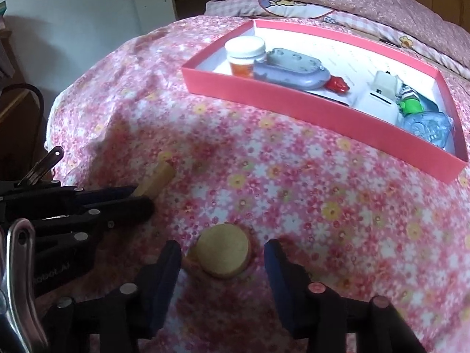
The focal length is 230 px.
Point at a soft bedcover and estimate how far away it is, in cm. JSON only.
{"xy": [332, 216], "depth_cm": 13.0}
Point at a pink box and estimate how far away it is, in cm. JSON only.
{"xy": [314, 103], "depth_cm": 15.4}
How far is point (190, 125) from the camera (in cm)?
19.9
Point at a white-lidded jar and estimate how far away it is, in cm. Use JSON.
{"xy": [245, 52], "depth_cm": 18.4}
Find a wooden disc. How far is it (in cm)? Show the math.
Position in the image: (221, 255)
Opposite edges: (207, 273), (239, 226)
Apparent span = √((239 − 207)² + (273 − 226)²) = 57 px
Physical span ≈ 3.2 cm
Depth = focal length × physical span ÷ apparent span = 230 × 3.2 ÷ 57 = 12.9 cm
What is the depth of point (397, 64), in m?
0.192
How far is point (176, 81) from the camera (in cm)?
24.8
